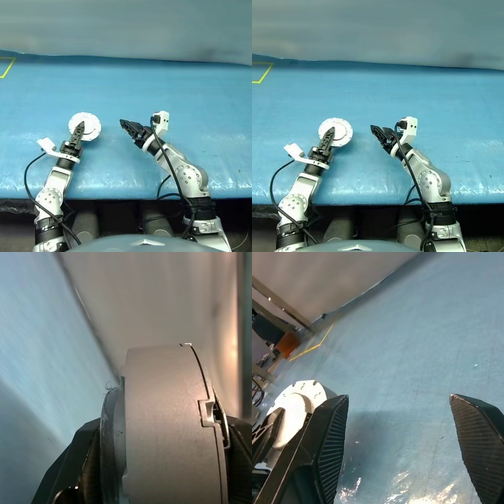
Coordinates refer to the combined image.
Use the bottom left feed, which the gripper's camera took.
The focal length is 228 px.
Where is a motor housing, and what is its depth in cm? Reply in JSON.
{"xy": [166, 442], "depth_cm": 6.6}
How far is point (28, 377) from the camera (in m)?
0.155
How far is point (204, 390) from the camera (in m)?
0.074
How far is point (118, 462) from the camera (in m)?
0.075
